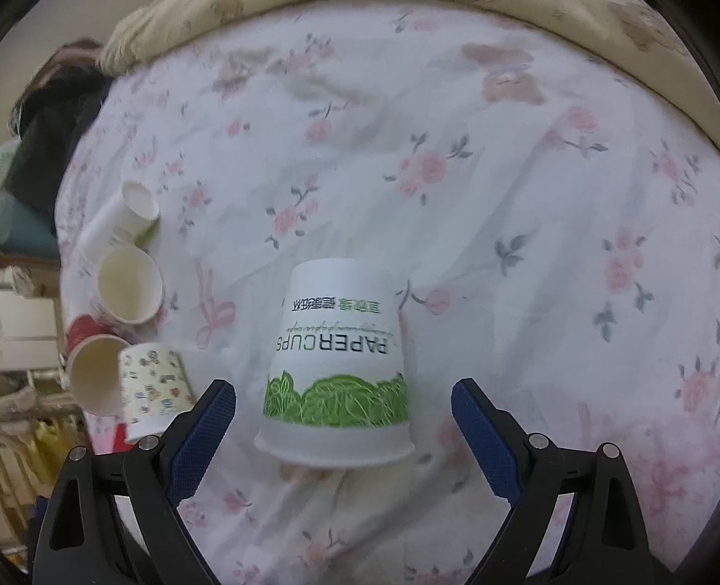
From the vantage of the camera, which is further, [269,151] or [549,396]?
[269,151]

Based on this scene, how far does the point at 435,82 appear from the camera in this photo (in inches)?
5.69

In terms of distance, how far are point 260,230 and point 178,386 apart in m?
0.130

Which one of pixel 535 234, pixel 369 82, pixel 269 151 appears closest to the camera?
pixel 535 234

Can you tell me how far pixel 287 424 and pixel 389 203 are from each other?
0.123 meters

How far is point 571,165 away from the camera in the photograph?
115mm

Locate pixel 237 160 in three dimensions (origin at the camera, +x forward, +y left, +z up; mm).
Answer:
(201, 97, 108)

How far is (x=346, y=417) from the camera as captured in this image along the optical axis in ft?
0.310

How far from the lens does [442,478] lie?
0.406 ft

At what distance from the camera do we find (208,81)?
0.234 m

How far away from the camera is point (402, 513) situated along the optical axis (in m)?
0.124

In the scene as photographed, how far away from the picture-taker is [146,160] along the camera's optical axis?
0.833 feet

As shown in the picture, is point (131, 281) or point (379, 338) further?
point (131, 281)

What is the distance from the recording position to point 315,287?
11.5cm

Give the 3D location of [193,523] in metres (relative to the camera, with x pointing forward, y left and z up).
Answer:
(0.178, 0.160, -0.227)

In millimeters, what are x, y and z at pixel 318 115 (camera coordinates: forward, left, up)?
(178, 28, 127)

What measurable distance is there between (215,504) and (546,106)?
385mm

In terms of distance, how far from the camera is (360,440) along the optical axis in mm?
92

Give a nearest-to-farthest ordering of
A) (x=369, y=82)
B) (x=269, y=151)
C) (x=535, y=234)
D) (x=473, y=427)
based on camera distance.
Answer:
1. (x=473, y=427)
2. (x=535, y=234)
3. (x=369, y=82)
4. (x=269, y=151)

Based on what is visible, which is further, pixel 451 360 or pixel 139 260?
pixel 139 260

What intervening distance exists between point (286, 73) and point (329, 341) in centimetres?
22.9

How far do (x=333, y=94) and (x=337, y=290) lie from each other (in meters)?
0.155

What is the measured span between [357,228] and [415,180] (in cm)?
4.3
